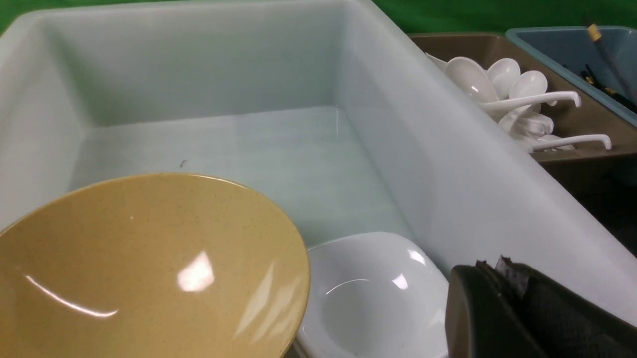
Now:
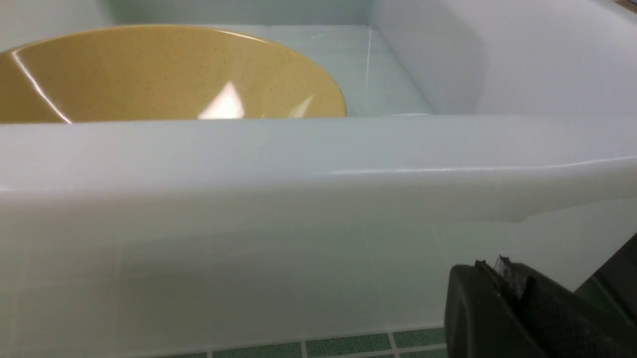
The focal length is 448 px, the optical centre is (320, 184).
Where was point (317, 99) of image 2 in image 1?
[284, 250]
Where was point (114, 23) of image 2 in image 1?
[94, 127]
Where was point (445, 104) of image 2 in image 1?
[406, 204]
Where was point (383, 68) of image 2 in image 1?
[351, 157]
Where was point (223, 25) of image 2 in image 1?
[199, 119]
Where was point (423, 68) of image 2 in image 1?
[386, 163]
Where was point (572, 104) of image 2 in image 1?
[505, 248]
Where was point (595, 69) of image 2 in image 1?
[521, 226]
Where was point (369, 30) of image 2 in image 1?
[337, 110]
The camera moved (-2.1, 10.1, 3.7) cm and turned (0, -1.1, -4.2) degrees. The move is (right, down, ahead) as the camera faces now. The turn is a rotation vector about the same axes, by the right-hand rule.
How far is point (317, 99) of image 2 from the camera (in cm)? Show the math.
In image 1: (284, 250)
Lens distortion: small
Without the rotation = (284, 250) rotated by (0, 1.1, 4.2) degrees = (288, 247)
Parallax in y = 247 - 99 = 148 px
Pixels from centre = 247 - 184 = 63 px
Depth = (focal length * move down - pixels from centre * move ahead) / parallax = (448 * 10.1 - 63 * 3.7) / 148 = (4524.8 - 233.1) / 148 = 4291.7 / 148 = 29.0 cm
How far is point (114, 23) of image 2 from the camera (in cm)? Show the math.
In image 1: (94, 127)
Lens distortion: small
Without the rotation = (94, 127) rotated by (0, 1.1, 4.2) degrees = (109, 112)
Parallax in y = 112 - 23 = 89 px
Pixels from centre = 112 - 184 = -72 px
Depth = (focal length * move down - pixels from centre * move ahead) / parallax = (448 * 10.1 - (-72) * 3.7) / 89 = (4524.8 - (-266.4)) / 89 = 4791.2 / 89 = 53.8 cm
